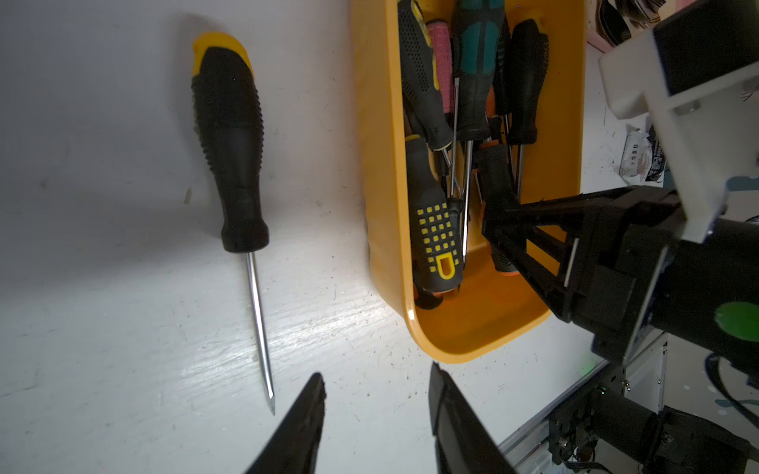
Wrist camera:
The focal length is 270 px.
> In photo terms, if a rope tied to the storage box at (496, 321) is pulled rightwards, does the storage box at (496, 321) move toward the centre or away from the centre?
away from the centre
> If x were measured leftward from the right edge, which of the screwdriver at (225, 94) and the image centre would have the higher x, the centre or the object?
the object
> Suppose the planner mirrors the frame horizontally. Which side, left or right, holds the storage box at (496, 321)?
left
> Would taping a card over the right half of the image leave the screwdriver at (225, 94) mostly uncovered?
yes
